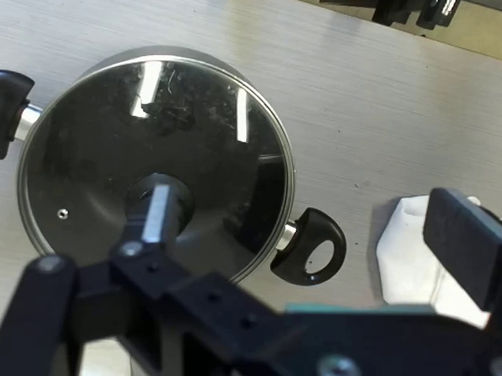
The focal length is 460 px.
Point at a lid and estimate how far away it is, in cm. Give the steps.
Location: (160, 114)
Edge pixels: (24, 147), (292, 171)
Span in the image = √((292 - 24)² + (171 - 147)²) = 269 px
Actual span ≈ 23.8 cm
Distance = focal length · actual span / span in the image = 460 · 23.8 / 269 = 40.7 cm
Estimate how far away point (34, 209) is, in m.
0.416
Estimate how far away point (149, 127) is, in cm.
39.6
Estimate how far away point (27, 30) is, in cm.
46.6
